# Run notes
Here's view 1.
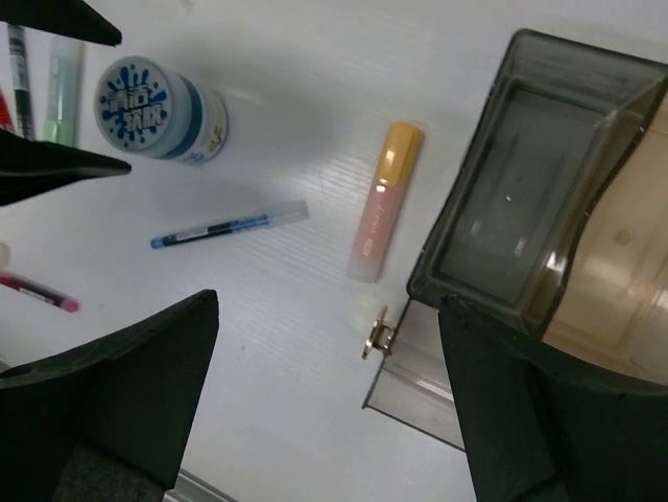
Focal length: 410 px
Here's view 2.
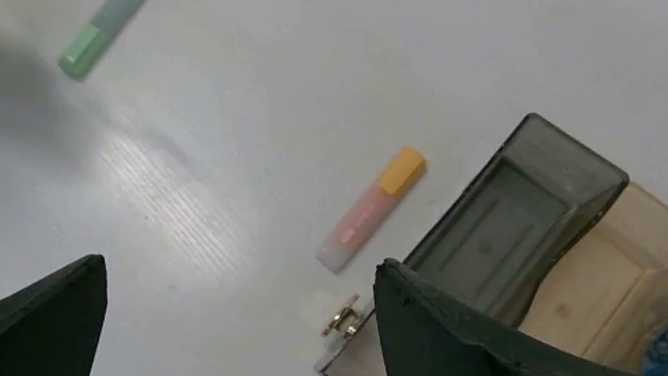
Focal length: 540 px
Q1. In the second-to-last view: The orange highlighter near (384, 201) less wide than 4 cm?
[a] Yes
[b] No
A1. a

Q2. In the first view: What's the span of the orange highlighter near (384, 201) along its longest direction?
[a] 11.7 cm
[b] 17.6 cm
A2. a

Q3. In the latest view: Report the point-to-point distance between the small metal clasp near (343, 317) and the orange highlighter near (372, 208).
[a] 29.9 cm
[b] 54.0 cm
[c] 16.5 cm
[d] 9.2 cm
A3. d

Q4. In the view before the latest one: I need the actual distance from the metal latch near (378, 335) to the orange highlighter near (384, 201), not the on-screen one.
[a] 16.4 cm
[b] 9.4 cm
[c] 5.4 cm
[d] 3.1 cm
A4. b

